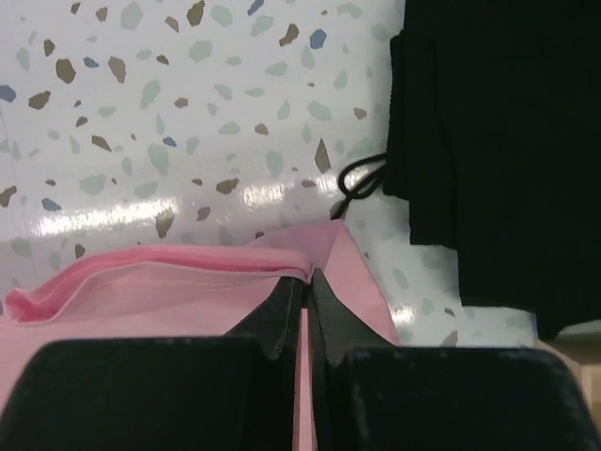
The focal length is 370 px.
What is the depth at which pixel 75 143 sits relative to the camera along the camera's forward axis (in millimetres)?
290

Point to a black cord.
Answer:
(362, 183)

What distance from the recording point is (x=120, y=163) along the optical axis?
0.292 m

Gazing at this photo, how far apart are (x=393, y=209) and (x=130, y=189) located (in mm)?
213

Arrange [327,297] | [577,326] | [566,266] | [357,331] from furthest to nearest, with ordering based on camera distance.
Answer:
1. [577,326]
2. [566,266]
3. [327,297]
4. [357,331]

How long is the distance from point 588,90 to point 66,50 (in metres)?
0.376

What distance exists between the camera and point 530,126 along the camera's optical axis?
23.7 centimetres

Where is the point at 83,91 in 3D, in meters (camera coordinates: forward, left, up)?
(0.287, 0.177, 0.110)

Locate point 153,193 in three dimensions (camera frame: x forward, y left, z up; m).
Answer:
(0.295, 0.124, 0.031)

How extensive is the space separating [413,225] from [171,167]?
0.192m

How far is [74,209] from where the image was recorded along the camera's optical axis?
294 millimetres

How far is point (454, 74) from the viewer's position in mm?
235

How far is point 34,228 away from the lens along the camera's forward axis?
295 millimetres

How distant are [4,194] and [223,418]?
35.3 centimetres

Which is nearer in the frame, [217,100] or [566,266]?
[566,266]

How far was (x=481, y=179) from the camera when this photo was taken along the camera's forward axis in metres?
0.236

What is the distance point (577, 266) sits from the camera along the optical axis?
0.247 m

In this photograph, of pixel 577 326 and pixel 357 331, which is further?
pixel 577 326
